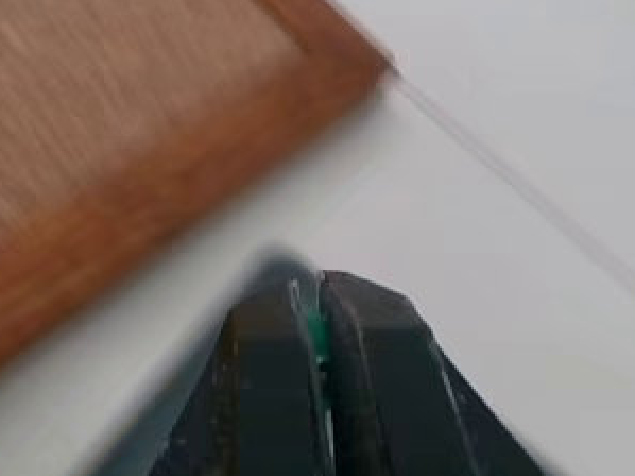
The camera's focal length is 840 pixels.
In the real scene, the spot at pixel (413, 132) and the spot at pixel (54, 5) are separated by 0.103 metres, point to point.
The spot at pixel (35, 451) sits 0.143 metres from the camera.
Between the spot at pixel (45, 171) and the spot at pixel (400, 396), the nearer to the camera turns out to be the spot at pixel (400, 396).
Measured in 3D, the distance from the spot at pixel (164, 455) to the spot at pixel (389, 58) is 0.172 metres.
